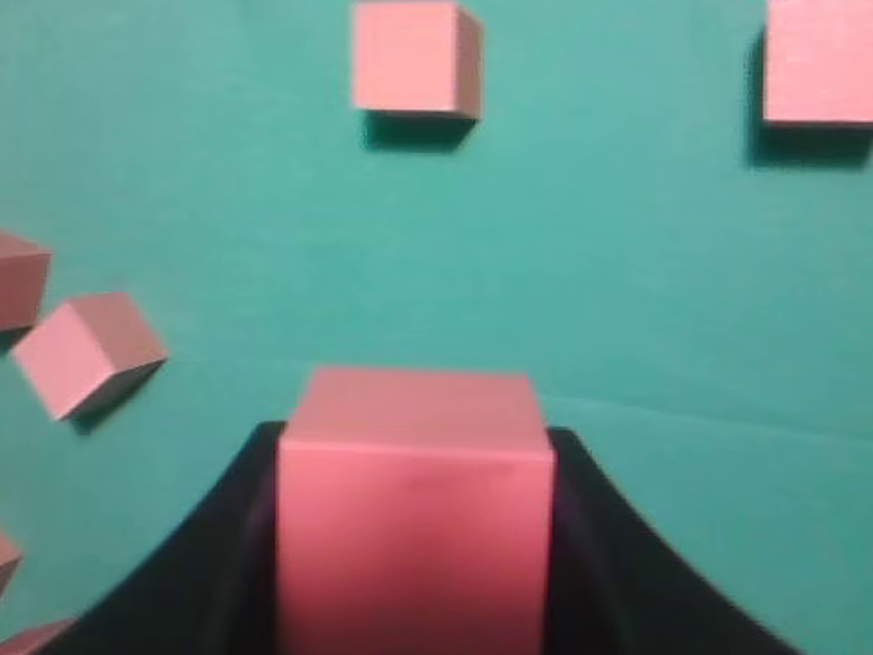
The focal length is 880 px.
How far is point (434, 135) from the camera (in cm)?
27.3
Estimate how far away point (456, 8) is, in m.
0.238
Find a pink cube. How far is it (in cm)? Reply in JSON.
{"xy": [418, 60], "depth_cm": 24.1}
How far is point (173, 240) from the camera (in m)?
0.307
